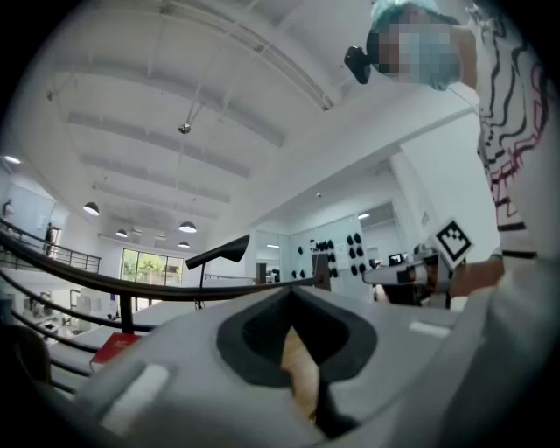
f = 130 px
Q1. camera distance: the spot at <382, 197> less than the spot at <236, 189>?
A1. yes

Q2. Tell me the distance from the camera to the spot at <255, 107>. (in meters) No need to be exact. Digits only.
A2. 1.9

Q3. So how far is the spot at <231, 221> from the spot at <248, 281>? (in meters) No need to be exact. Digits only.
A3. 2.1

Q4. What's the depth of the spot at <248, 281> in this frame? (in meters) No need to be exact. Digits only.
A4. 2.3

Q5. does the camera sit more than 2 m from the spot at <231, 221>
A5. yes

